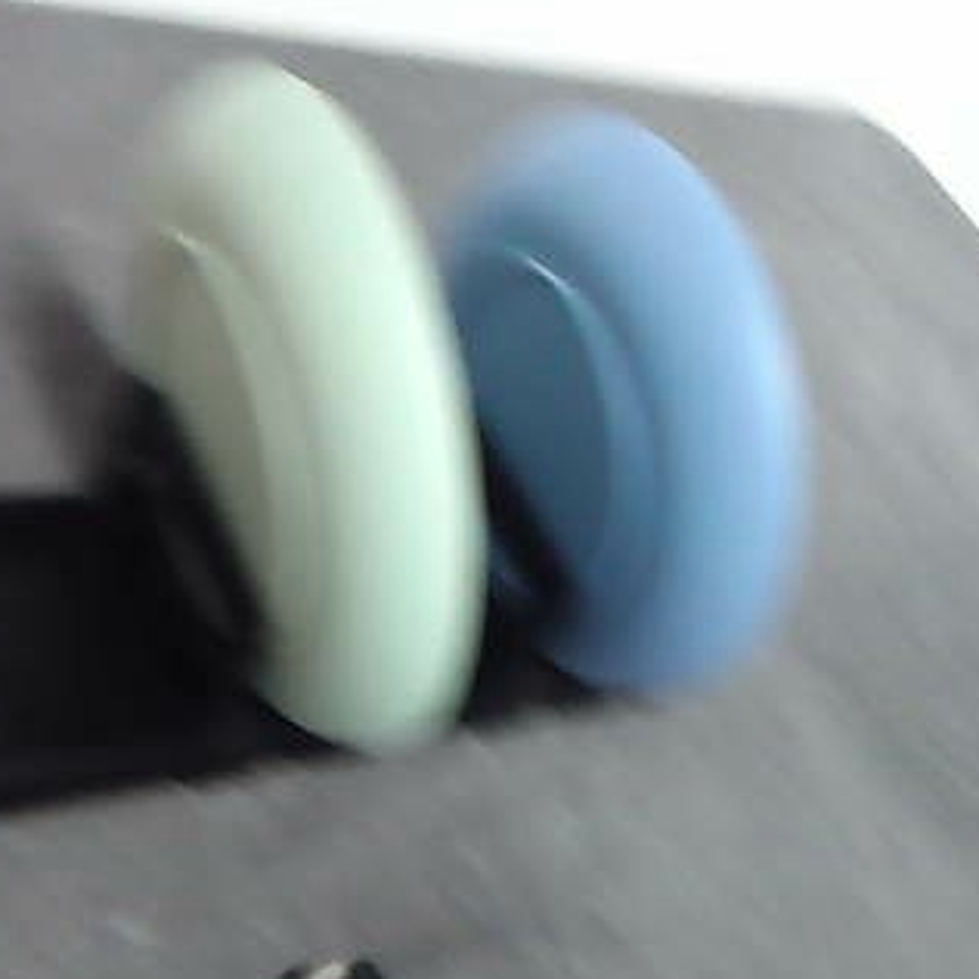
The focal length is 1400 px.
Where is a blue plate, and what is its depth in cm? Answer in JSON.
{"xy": [633, 376], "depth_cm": 39.7}
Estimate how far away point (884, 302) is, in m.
0.881
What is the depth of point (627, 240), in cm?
39.8
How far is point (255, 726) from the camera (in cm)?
45.1
